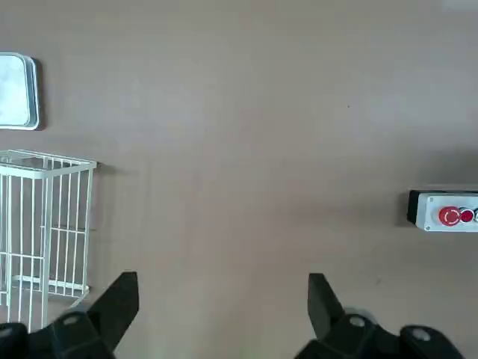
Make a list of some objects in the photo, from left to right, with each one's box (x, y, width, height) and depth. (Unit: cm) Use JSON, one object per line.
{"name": "white wire rack", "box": [0, 150, 96, 181], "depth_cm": 53.2}
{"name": "metal tray", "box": [0, 52, 40, 78], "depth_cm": 59.2}
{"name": "emergency stop button box", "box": [407, 190, 71, 42], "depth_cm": 55.5}

